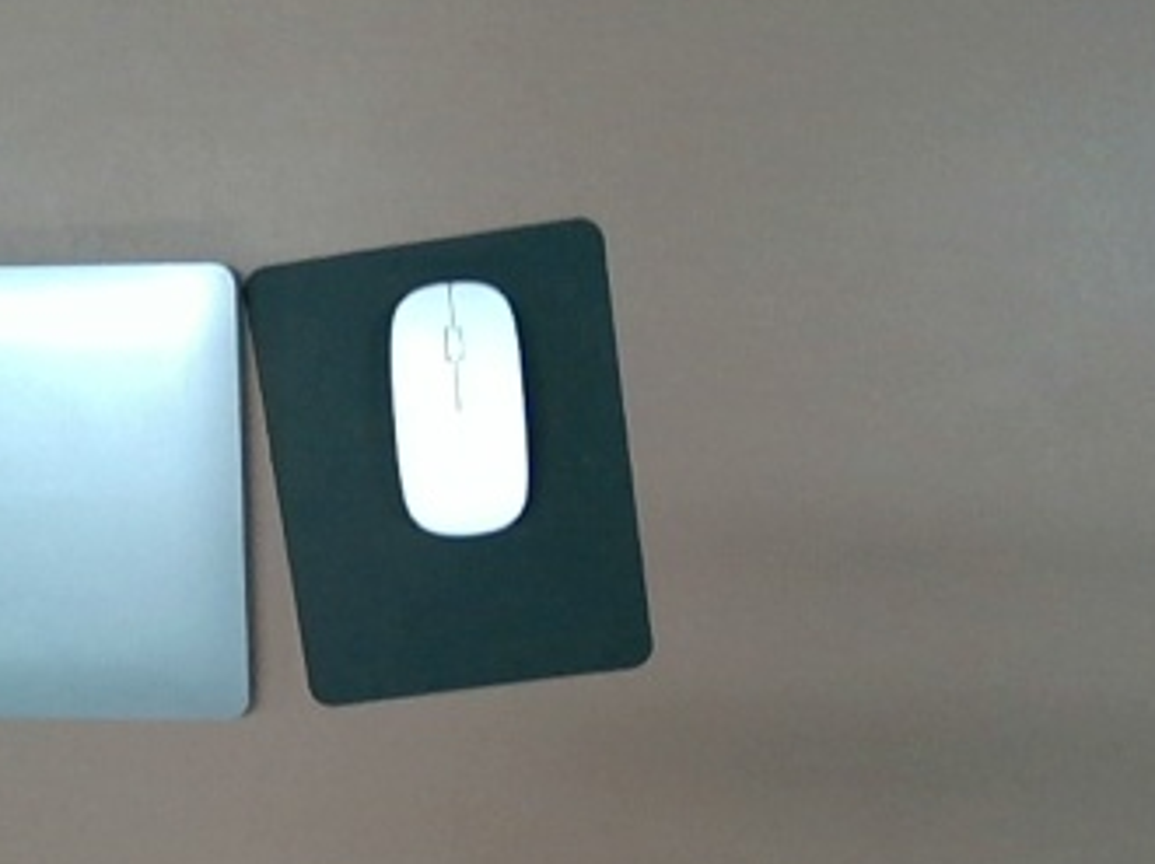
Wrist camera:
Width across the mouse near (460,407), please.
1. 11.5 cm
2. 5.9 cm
2
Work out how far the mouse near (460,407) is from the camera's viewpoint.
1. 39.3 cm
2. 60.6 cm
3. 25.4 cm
2
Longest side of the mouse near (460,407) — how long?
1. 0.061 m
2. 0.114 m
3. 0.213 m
2
